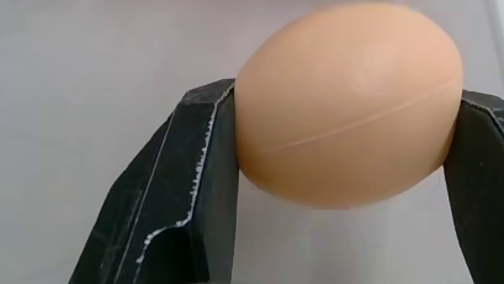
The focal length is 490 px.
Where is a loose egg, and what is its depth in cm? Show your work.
Position in the image: (348, 101)
Edges: (235, 105), (459, 105)
Span in pixels = 459 - 235 = 224 px
Real span ≈ 4.0 cm
Depth = focal length * real span / span in pixels = 490 * 4.0 / 224 = 8.8 cm
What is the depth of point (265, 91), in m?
0.085
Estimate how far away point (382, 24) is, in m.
0.087
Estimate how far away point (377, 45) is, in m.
0.084
